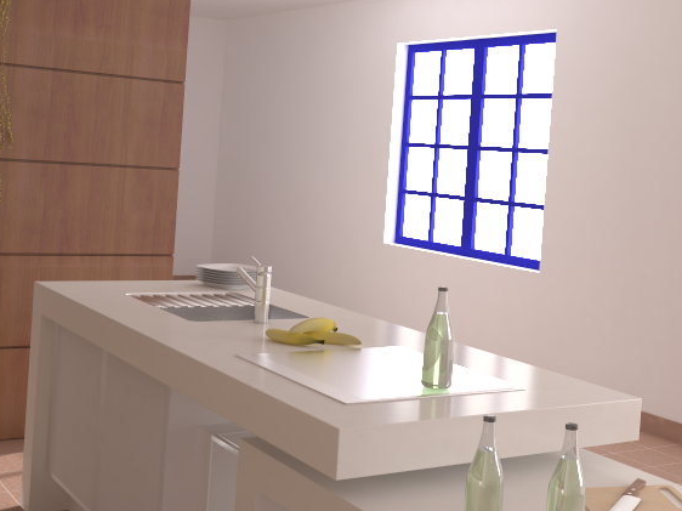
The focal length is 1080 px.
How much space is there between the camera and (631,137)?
560 centimetres

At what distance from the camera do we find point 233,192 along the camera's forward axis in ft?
32.6

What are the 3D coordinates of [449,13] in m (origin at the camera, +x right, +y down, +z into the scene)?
(0.72, -1.61, 7.05)

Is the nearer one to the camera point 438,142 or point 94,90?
point 94,90

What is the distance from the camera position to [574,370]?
5997 mm

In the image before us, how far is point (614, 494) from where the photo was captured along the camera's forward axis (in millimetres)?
2251

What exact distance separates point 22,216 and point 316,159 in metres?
4.07

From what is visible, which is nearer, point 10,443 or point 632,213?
point 10,443

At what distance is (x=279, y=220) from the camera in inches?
360

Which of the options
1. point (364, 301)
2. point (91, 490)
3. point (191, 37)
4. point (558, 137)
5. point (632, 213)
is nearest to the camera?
point (91, 490)

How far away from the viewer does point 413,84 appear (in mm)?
7635

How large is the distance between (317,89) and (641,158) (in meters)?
3.63

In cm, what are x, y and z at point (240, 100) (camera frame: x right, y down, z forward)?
(-91, -141, 984)

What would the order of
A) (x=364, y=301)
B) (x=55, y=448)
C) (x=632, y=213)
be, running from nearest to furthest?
1. (x=55, y=448)
2. (x=632, y=213)
3. (x=364, y=301)

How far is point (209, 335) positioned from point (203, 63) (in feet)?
24.2

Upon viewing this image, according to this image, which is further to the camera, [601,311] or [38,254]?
[601,311]

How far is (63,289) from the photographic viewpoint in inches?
149

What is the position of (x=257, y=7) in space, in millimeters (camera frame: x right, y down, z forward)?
(-697, -2076, 9019)

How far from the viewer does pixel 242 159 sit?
32.1 ft

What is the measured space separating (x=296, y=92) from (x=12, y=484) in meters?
5.22

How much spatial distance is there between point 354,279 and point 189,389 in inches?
211

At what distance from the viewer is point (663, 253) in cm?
541

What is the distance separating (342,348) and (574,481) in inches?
45.2
